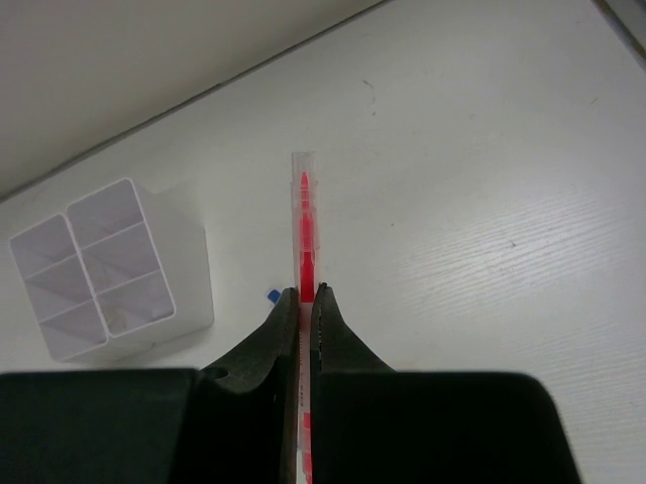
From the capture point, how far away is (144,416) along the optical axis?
0.103ft

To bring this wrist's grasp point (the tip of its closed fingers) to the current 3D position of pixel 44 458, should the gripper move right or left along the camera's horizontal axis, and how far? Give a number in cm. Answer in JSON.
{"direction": "left", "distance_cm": 1.6}

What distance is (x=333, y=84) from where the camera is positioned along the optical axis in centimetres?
54.0

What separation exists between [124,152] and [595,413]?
71.4 cm

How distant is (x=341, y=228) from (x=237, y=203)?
0.517ft

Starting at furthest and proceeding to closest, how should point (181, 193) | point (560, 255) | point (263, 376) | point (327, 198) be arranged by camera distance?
1. point (181, 193)
2. point (327, 198)
3. point (560, 255)
4. point (263, 376)

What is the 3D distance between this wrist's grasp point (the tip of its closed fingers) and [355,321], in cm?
27.9

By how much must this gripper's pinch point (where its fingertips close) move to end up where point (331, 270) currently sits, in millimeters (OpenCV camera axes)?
(13, 10, 300)

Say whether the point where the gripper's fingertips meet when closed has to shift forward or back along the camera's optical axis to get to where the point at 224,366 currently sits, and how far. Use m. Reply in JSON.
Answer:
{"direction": "back", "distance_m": 0.072}

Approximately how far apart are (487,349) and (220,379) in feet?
1.143

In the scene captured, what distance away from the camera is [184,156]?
0.603 meters

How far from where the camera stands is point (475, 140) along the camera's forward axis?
43.6 centimetres

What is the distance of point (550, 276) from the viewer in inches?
14.35

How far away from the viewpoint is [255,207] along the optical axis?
0.519 m

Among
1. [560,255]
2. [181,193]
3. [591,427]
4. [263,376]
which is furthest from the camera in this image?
[181,193]

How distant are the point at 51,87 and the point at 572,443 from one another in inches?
30.45

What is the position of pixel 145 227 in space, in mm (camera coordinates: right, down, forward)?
(-196, -19, 434)

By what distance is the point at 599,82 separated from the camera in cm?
40.7

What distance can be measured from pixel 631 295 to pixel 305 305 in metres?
0.344

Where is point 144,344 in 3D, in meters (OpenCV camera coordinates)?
(-0.222, 0.123, 0.489)

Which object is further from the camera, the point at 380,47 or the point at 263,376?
the point at 380,47

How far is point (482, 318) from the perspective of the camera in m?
0.374

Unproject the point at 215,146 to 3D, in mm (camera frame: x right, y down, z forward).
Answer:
(-161, -145, 586)

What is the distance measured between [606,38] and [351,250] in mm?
353

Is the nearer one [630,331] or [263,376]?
[263,376]

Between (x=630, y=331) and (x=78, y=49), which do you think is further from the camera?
(x=78, y=49)

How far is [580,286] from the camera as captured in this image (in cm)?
35.3
